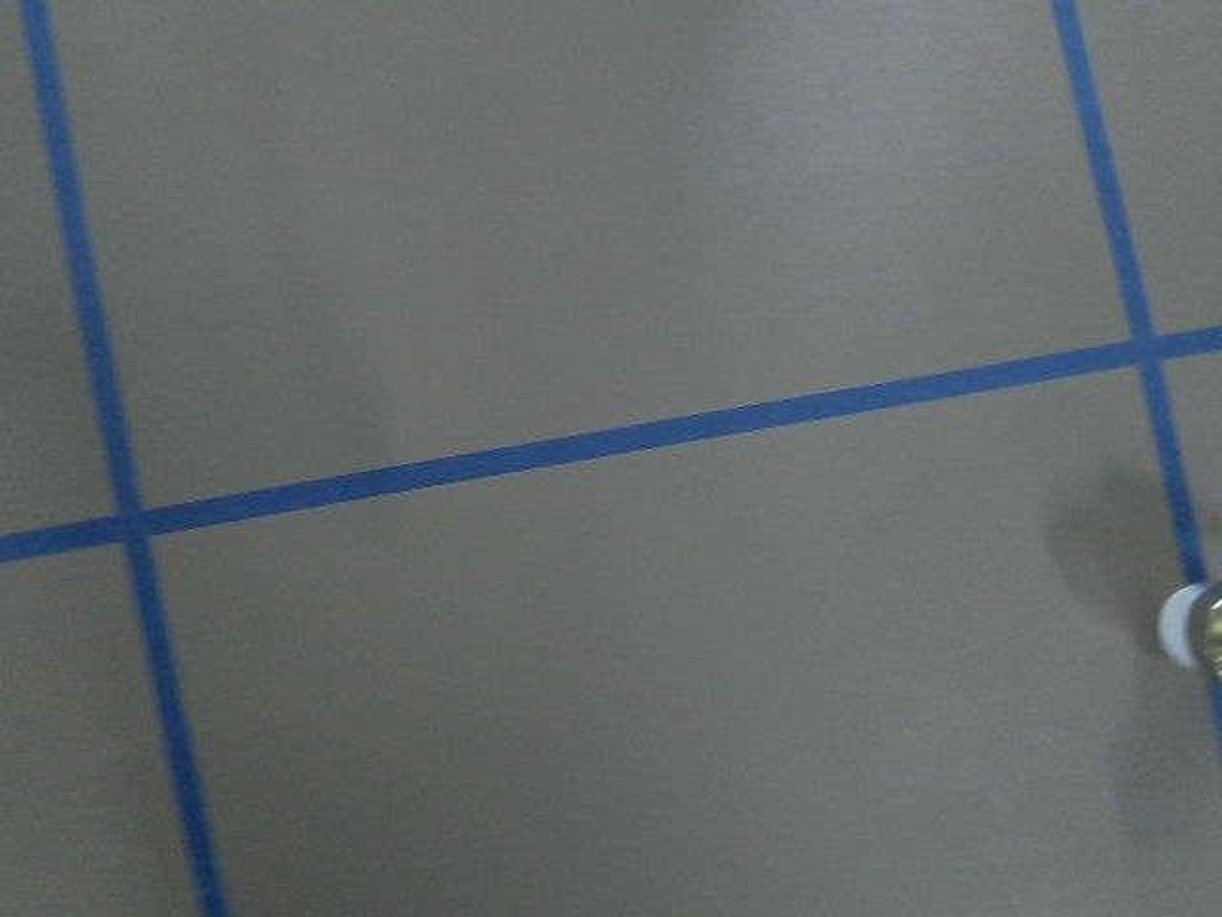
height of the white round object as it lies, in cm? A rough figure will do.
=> 2 cm
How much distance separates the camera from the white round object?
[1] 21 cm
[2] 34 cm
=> 2
